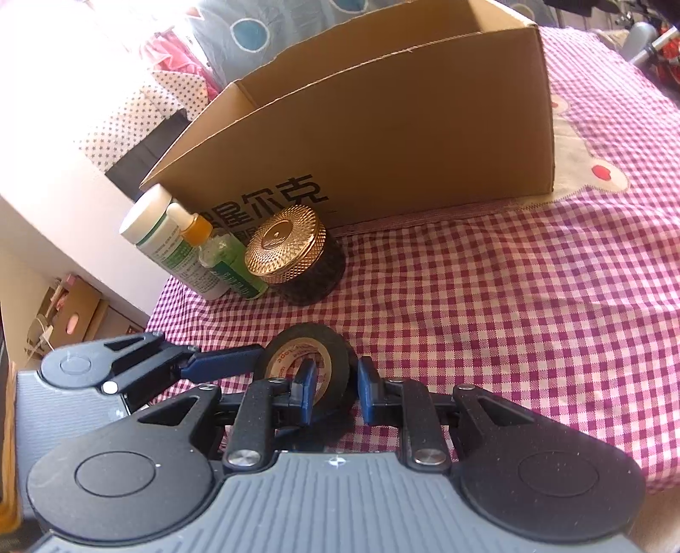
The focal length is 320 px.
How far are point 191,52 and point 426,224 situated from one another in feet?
6.206

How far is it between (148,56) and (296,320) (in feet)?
6.264

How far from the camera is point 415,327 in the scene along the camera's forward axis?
0.165m

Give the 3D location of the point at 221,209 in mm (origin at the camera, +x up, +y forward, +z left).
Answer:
(65, 238, 94)

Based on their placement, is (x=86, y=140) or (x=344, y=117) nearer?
(x=344, y=117)

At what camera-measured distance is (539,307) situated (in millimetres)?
135

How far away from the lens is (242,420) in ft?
0.231

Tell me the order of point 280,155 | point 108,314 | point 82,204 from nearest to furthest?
point 280,155
point 82,204
point 108,314

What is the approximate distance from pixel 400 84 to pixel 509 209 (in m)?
0.101

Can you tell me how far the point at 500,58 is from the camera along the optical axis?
0.100 metres

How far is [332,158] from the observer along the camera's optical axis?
17.6cm

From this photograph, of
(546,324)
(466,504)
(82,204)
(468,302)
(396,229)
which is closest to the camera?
(466,504)

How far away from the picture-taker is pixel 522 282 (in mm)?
146

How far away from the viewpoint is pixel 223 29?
1.123 meters

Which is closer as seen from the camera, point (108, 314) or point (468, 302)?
point (468, 302)

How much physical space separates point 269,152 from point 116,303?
959 mm

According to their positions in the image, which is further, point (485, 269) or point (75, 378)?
point (485, 269)

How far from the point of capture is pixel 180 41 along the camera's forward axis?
3.932ft

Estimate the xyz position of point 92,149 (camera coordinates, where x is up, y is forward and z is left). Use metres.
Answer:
(0.453, 0.720, 0.792)

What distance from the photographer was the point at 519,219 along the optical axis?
0.166 metres

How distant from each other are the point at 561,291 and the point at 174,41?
79.46 inches

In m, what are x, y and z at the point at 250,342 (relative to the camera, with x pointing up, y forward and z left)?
(-0.037, 0.219, 0.062)

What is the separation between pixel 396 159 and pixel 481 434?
15.1 cm
